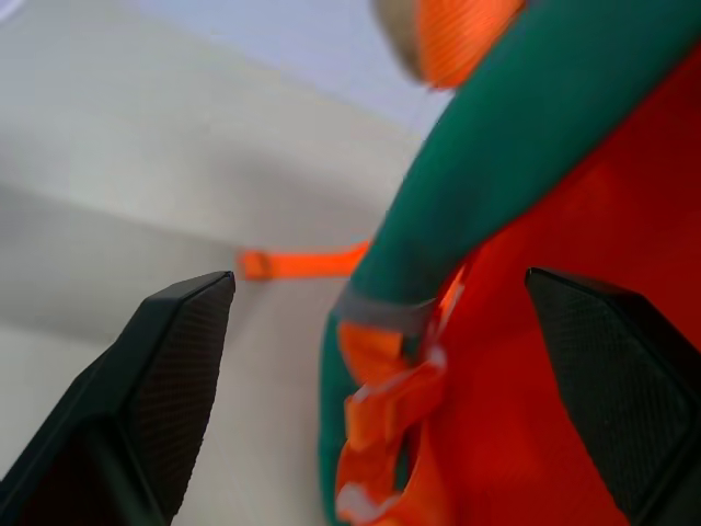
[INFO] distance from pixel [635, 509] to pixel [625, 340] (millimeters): 26
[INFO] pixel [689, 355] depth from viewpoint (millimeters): 65
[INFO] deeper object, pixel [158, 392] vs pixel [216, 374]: pixel [216, 374]
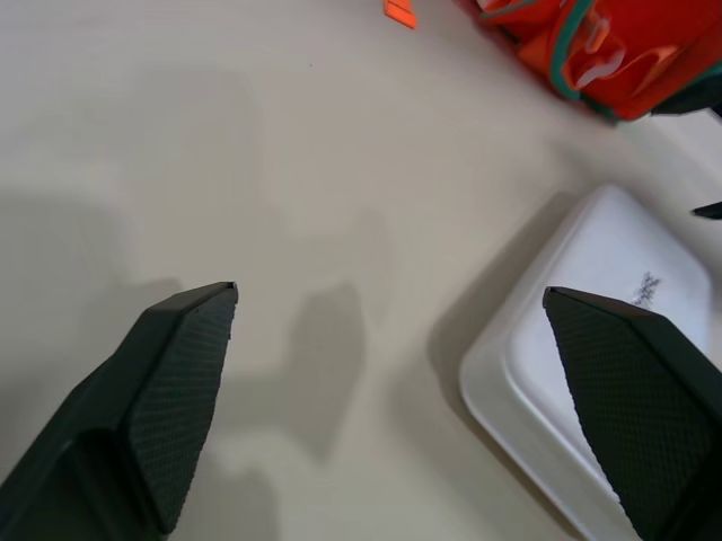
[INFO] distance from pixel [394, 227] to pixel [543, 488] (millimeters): 106
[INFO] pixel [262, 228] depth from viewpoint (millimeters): 150
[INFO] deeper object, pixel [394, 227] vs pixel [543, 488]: pixel [394, 227]
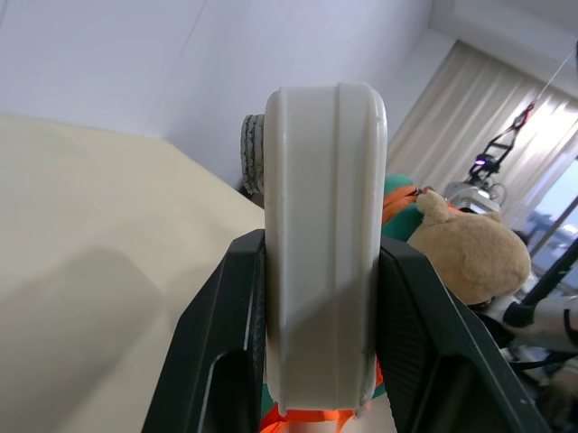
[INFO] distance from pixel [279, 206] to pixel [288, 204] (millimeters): 2
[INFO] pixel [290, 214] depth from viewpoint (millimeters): 79
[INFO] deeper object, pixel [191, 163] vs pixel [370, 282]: pixel [191, 163]
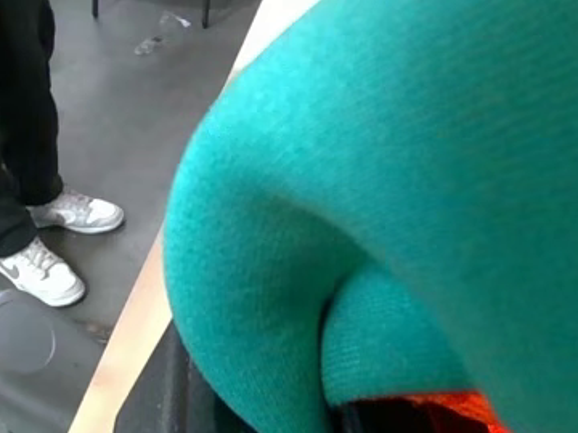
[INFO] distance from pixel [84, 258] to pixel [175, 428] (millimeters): 1327
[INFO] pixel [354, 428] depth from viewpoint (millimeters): 65
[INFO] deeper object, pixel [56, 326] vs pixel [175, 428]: pixel [56, 326]
